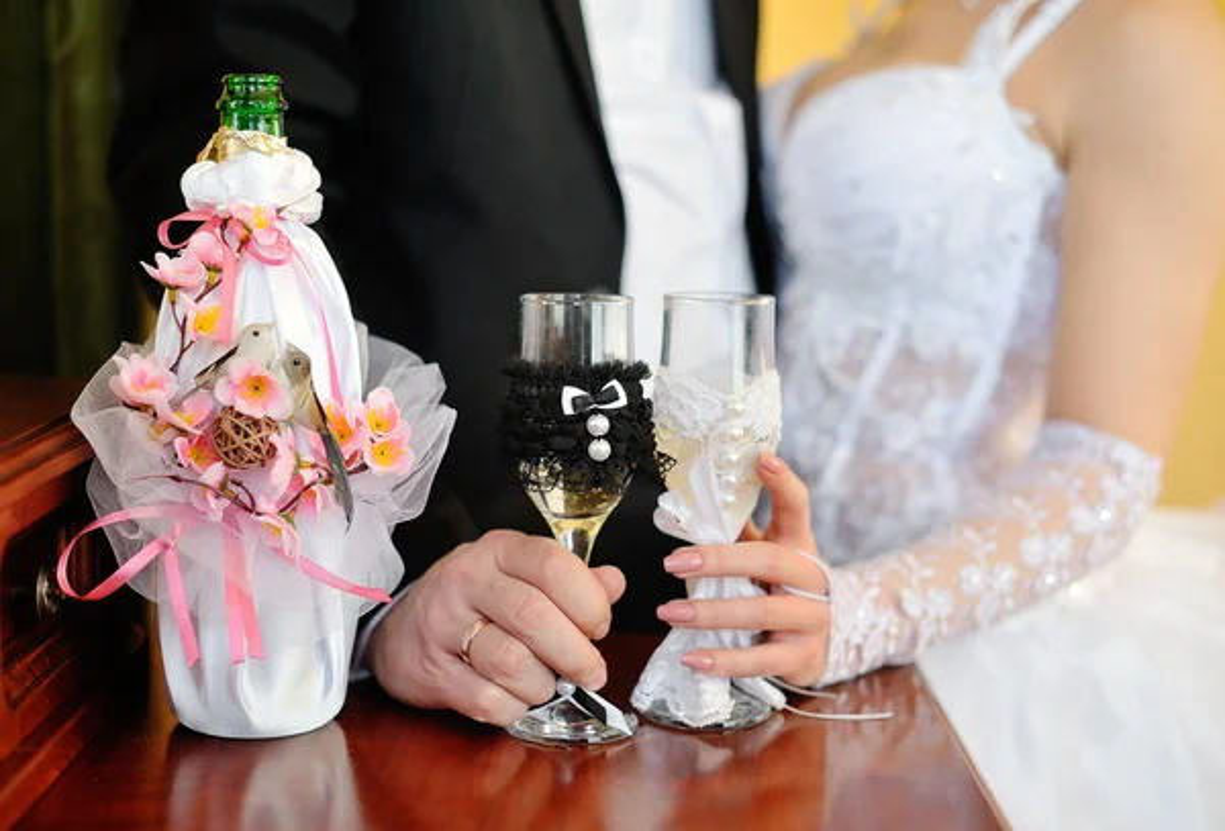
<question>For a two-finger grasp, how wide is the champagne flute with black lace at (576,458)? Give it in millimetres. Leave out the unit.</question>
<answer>61</answer>
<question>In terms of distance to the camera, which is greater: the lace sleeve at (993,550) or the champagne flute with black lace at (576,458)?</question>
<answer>lace sleeve</answer>
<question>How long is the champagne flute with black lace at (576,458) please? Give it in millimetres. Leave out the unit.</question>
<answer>187</answer>
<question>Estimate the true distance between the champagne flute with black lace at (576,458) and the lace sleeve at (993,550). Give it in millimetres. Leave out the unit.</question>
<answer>352</answer>
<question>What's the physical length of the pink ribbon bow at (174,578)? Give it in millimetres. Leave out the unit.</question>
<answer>133</answer>
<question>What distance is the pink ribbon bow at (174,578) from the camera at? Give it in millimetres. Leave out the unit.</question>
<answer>804</answer>
